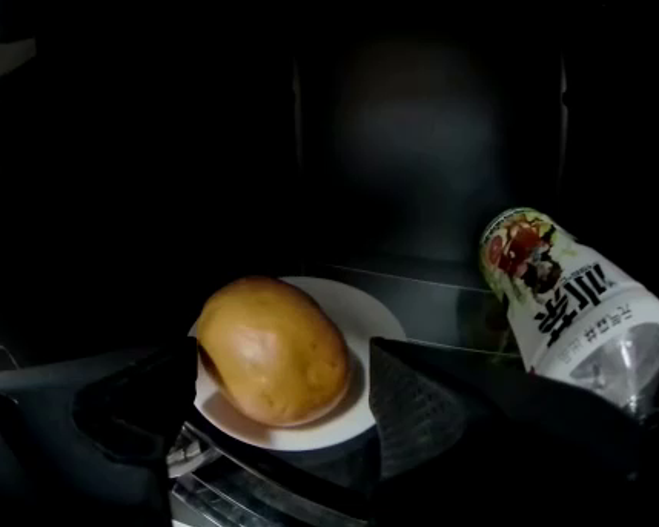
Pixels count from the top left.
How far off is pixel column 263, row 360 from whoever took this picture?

0.089 m

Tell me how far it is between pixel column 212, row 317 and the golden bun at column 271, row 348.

0.031 m

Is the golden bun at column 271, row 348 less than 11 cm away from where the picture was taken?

yep

